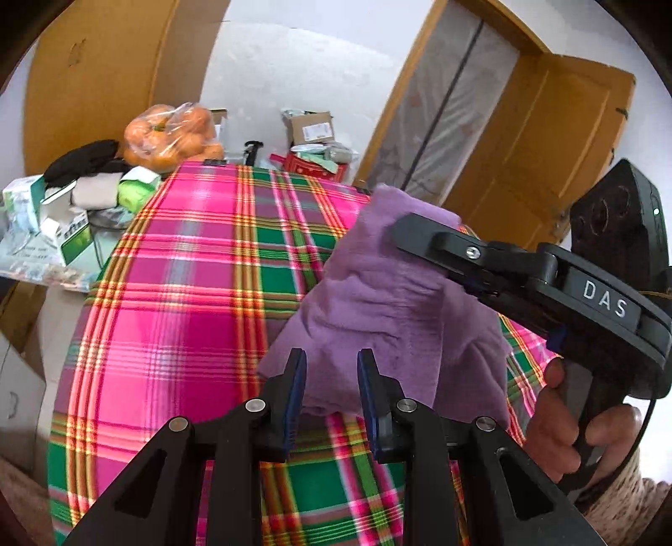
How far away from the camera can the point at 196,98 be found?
2.893 ft

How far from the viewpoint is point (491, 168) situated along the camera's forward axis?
4.408ft

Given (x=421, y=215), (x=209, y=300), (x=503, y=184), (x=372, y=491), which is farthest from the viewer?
(x=503, y=184)

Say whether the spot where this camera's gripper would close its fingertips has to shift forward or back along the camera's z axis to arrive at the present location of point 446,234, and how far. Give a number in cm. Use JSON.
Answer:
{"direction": "back", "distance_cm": 2.7}

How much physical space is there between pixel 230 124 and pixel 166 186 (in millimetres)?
1046

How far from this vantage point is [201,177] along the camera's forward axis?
1.251 feet

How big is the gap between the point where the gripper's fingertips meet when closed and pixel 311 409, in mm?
75

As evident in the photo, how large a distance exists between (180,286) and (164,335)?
5.7cm

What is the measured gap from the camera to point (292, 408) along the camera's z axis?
0.263ft

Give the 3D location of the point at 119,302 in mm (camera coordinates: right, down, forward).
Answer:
(-198, 12, 178)

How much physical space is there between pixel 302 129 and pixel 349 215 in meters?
0.883

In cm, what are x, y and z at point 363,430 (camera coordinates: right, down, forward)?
(2.3, 11.3, 18.4)

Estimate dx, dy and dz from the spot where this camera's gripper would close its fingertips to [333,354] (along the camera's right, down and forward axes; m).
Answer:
(0.000, 0.005, 0.025)

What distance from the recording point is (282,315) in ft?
0.787

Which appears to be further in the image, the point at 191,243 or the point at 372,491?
the point at 191,243

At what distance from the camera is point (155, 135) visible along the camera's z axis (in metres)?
0.462

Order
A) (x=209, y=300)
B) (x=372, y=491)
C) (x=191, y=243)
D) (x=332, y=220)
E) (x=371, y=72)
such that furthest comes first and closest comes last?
(x=371, y=72) → (x=332, y=220) → (x=191, y=243) → (x=209, y=300) → (x=372, y=491)

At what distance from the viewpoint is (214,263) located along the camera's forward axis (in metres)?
0.255

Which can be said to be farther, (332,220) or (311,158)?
(311,158)

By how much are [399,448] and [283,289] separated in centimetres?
21.7

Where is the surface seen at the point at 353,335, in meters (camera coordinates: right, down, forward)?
(0.011, 0.028, 0.153)

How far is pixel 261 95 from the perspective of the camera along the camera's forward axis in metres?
0.993

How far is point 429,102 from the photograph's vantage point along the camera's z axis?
4.258 ft

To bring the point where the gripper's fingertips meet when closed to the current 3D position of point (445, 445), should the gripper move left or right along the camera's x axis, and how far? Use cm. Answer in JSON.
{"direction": "right", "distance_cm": 3.0}

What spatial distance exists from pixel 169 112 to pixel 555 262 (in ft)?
2.643

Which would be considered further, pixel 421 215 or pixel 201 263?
pixel 201 263

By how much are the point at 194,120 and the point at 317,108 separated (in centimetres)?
81.6
